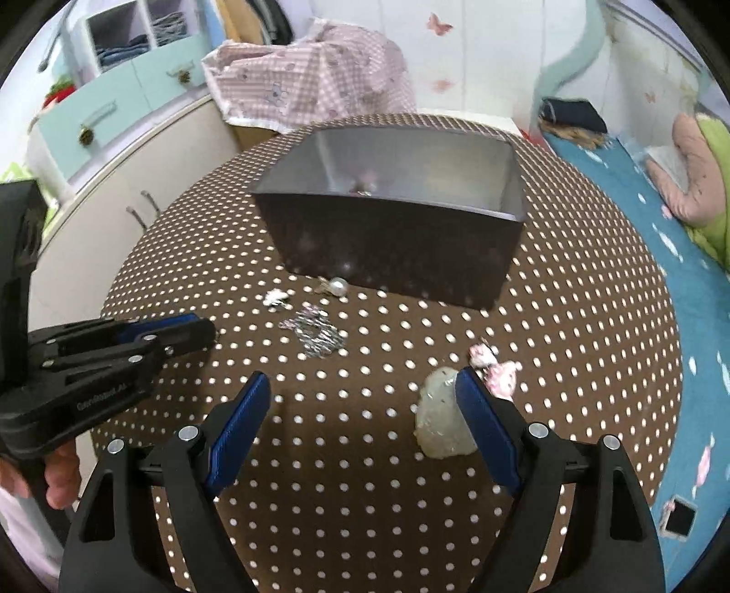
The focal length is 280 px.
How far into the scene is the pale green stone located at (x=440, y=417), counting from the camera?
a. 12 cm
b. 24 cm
a
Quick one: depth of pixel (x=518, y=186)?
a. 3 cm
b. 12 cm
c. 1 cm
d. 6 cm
b
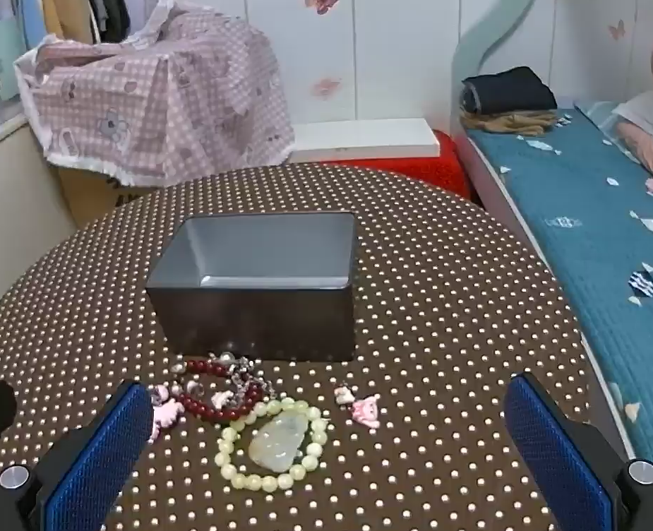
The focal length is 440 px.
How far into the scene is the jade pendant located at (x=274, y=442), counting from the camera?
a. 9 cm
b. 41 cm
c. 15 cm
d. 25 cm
d
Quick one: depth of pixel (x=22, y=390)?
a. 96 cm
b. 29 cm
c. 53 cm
b
